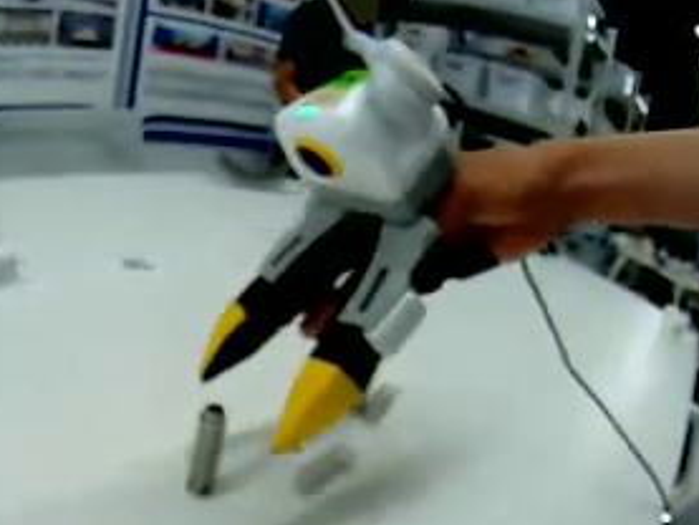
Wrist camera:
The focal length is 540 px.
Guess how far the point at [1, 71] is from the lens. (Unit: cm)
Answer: about 173.1 cm
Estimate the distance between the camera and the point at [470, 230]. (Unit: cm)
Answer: about 30.0 cm
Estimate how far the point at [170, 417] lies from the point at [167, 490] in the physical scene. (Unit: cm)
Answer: about 7.5 cm
